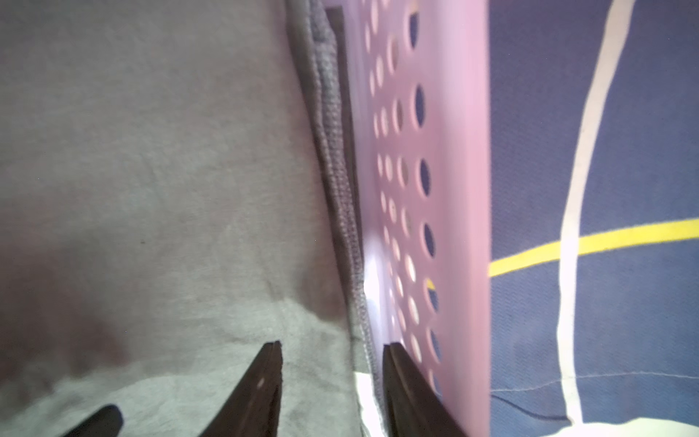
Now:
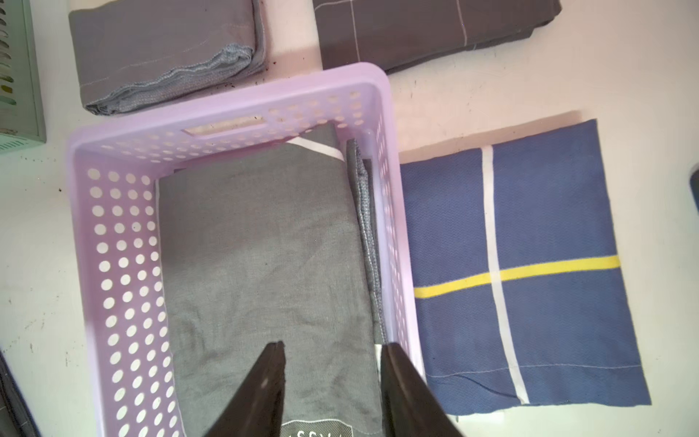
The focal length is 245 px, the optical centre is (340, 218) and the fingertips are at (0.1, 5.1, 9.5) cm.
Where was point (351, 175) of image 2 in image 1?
[297, 40]
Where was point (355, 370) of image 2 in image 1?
[322, 412]
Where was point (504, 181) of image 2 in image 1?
[638, 59]
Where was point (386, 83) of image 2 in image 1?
out of view
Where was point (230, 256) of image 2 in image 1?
[56, 233]
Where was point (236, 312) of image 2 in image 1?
[102, 328]
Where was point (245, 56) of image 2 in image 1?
out of view
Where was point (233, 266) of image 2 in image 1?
[68, 252]
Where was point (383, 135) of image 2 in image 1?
out of view
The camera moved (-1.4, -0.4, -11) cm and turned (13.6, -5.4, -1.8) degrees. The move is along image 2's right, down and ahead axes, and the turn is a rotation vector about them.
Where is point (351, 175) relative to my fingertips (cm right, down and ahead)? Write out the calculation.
In image 1: (297, 40)
Lens distortion: small
With the camera's turn undone = (297, 40) rotated by (-13.6, 5.4, 1.8) degrees = (328, 118)
Parallax in y = 118 - 175 = -57 px
Pixels from centre = 118 - 218 = -100 px
Depth = (focal length · move down - pixels from centre · move ahead) / parallax = (245 · (-0.4) - (-100) · (-11)) / (-57) = (-98 - 1100) / (-57) = -1198 / (-57) = 21.0 cm
Right of the camera ≈ 0.9 cm
Down from the camera ≈ -3.5 cm
From the fingertips = (right, down, depth) - fingertips = (0.9, -3.5, 21.0) - (0.1, 5.1, 9.5) = (0.8, -8.6, 11.5) cm
If I closed now, would that point be between the fingertips? no
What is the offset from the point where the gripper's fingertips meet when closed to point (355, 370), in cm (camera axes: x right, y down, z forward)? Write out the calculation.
In image 1: (322, 412)
Lens distortion: small
With the camera's turn undone = (322, 412) rotated by (-13.6, 5.4, 1.8) degrees = (335, 529)
Parallax in y = 529 - 370 = 159 px
Pixels from centre = 529 - 218 = 311 px
Depth = (focal length · move down - pixels from centre · move ahead) / parallax = (245 · (-0.4) - 311 · (-11)) / 159 = (-98 - (-3421)) / 159 = 3323 / 159 = 20.9 cm
Right of the camera ≈ 1.3 cm
Down from the camera ≈ 12.1 cm
From the fingertips = (right, down, depth) - fingertips = (1.3, 12.1, 20.9) - (0.1, 5.1, 9.5) = (1.2, 7.0, 11.4) cm
If I closed now, would that point be between the fingertips? no
